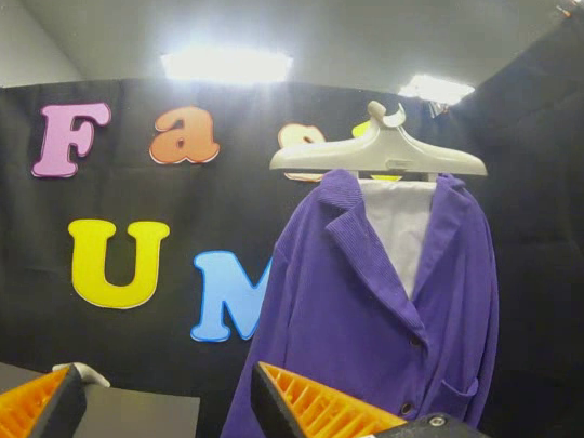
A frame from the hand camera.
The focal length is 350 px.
<question>How far is the point at (454, 225) from the point at (282, 166) in cm?</question>
<answer>about 28.8 centimetres</answer>
<question>What's the z-distance of the point at (282, 166) from the camera in cm?</question>
<answer>about 55.3 centimetres</answer>
<question>Let me know the depth of the point at (342, 11). Answer in cm.</question>
<answer>about 214.9 centimetres</answer>
<question>So how far away from us is the point at (286, 22) in this picture in cm?</question>
<answer>about 227.3 centimetres</answer>
